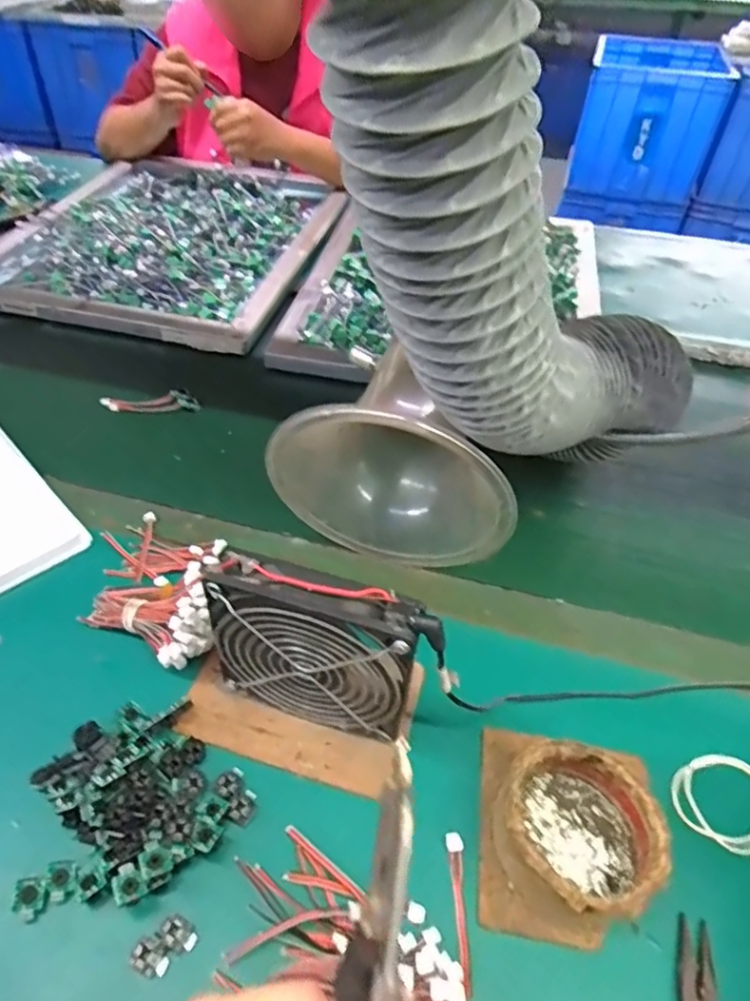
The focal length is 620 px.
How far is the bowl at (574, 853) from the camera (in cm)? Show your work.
Edges: (574, 742), (574, 948)
True size ≈ 11.3 cm
Size in pixels = 948 − 742 = 206 px
Distance = focal length × true size / size in pixels = 620 × 11.3 / 206 = 34.0 cm
